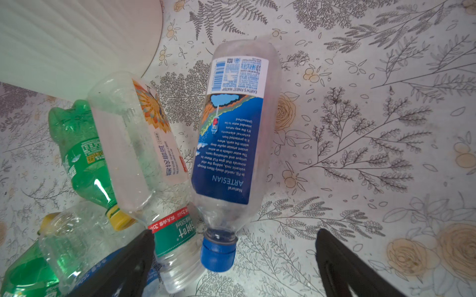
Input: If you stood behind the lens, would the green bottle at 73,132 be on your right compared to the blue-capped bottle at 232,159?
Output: no
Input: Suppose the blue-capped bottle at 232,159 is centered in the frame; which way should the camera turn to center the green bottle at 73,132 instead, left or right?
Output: left
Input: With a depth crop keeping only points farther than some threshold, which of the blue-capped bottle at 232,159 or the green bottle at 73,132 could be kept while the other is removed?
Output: the green bottle
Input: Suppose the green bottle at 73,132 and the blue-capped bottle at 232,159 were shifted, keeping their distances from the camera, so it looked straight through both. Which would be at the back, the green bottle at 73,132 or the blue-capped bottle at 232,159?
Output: the green bottle
